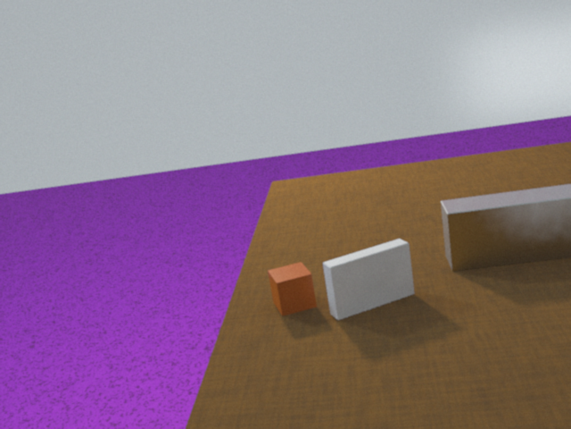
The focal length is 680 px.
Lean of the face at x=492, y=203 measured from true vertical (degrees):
89
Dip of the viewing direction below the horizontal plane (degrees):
18
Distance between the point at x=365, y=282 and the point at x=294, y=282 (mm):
68
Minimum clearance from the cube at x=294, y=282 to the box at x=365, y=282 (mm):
24
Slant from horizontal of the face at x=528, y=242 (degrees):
90
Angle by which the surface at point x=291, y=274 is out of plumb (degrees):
88
